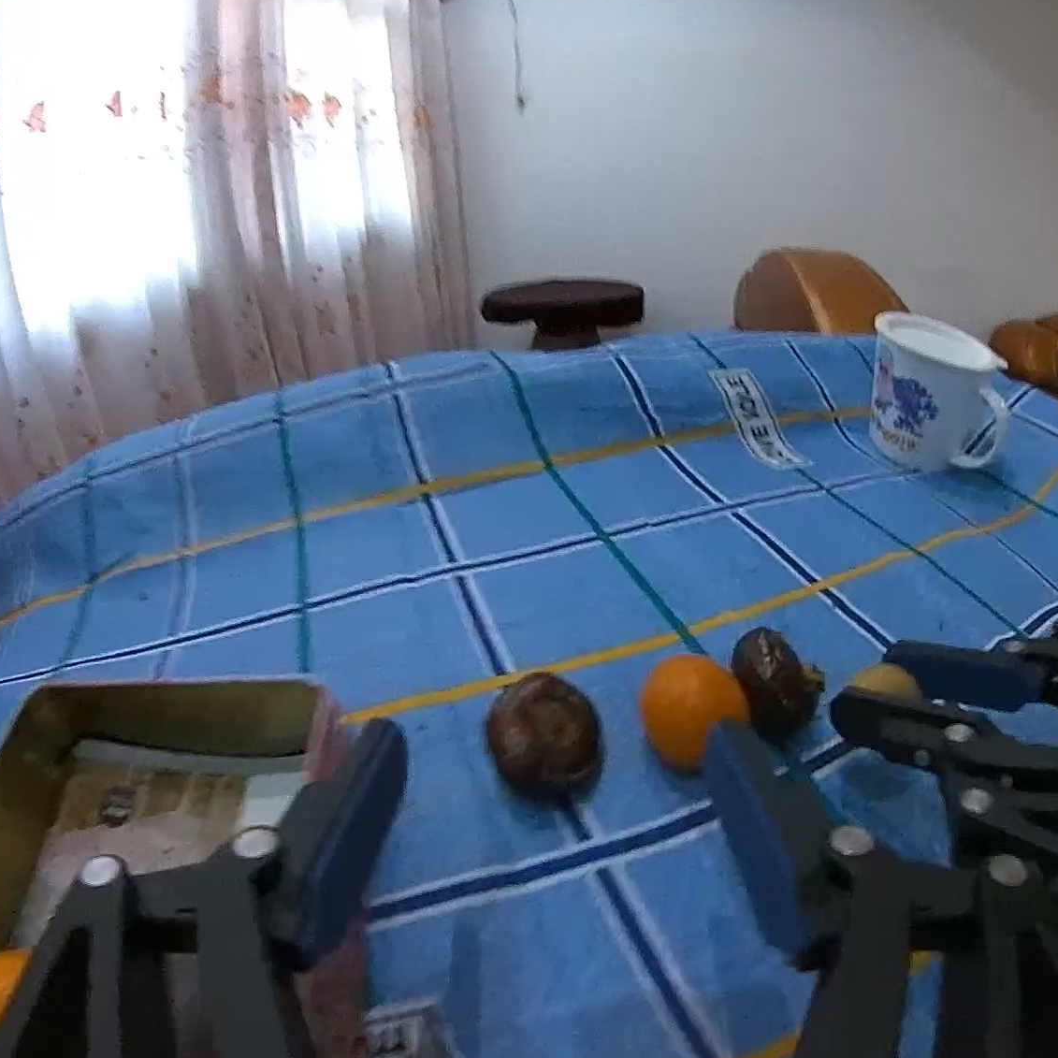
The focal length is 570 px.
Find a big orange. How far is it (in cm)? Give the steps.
Pixel: (688, 692)
Edges: (651, 744), (726, 668)
Size in pixels = √((726 − 651)² + (744 − 668)²) = 107 px
True size ≈ 3.5 cm
Distance from the camera = focal length × true size / size in pixels = 570 × 3.5 / 107 = 18.6 cm
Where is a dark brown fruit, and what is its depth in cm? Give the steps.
Pixel: (543, 730)
Edges: (520, 680), (569, 791)
Size in pixels = √((569 − 520)² + (791 − 680)²) = 121 px
True size ≈ 3.9 cm
Distance from the camera = focal length × true size / size in pixels = 570 × 3.9 / 121 = 18.4 cm
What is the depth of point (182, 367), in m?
0.985
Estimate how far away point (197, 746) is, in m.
0.182
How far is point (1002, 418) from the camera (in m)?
0.287
